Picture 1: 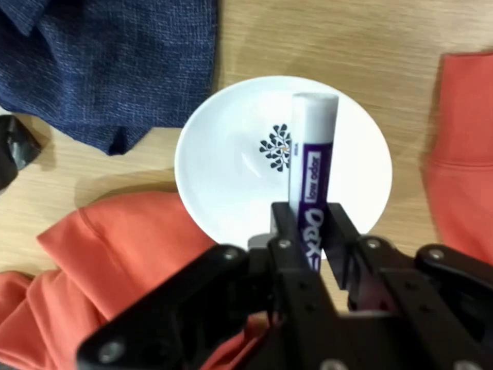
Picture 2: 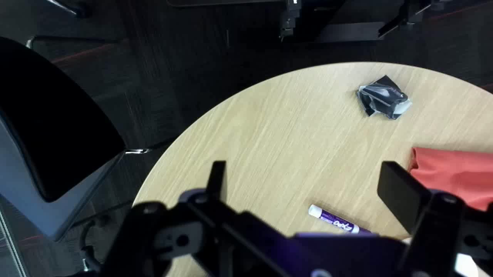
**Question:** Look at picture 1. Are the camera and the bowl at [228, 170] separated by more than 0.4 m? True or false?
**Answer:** false

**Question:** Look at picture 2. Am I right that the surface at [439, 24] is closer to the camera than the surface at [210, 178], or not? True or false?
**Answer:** false

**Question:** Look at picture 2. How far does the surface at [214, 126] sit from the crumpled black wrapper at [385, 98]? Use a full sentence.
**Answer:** The crumpled black wrapper at [385, 98] and the surface at [214, 126] sit about 0.29 m from each other.

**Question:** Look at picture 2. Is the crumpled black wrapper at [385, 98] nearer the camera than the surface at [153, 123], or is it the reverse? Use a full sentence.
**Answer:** Measured from the camera, the closer of the crumpled black wrapper at [385, 98] and the surface at [153, 123] is the crumpled black wrapper at [385, 98].

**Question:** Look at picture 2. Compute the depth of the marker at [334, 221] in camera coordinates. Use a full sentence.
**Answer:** The picture puts the marker at [334, 221] at a depth of 0.51 m.

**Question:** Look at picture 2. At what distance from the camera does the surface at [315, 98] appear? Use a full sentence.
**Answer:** The surface at [315, 98] is at a depth of 0.49 m.

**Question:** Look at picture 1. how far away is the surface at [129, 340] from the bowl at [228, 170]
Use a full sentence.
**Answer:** Measured point to point, the bowl at [228, 170] and the surface at [129, 340] are 0.23 m apart.

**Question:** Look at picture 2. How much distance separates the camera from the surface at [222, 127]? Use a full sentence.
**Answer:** The surface at [222, 127] lies at roughly 0.51 m from the camera.

